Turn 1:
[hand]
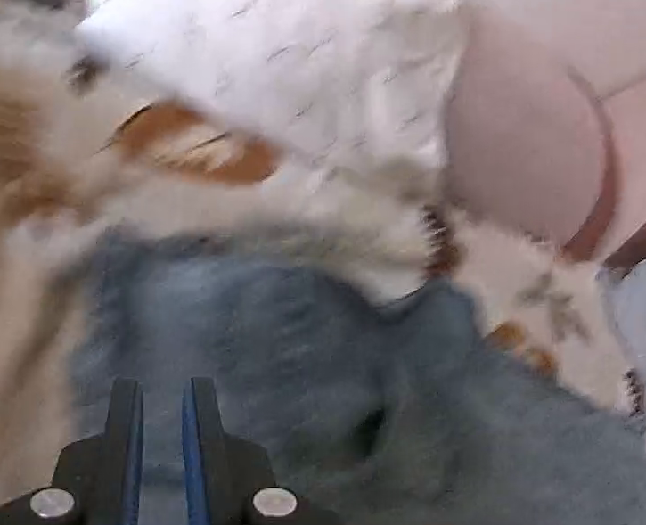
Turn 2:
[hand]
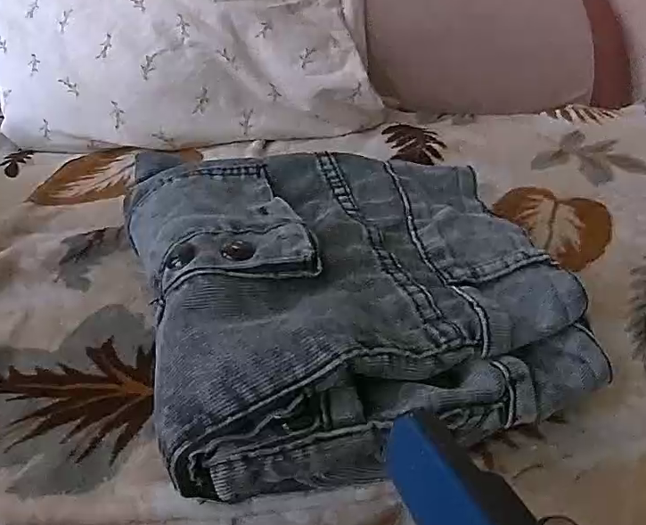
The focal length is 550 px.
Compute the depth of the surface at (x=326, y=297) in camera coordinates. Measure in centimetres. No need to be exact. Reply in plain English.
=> 22 cm from the camera.
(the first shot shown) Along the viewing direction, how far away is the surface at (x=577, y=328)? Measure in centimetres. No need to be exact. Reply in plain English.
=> It's about 66 cm away.
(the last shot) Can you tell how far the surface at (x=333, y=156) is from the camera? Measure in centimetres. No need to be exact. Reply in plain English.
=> 34 cm from the camera.
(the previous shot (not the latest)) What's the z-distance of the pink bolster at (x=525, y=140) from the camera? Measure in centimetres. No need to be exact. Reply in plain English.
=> Maybe 69 cm.
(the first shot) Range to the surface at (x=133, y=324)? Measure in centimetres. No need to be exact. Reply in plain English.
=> Estimated at 25 cm.
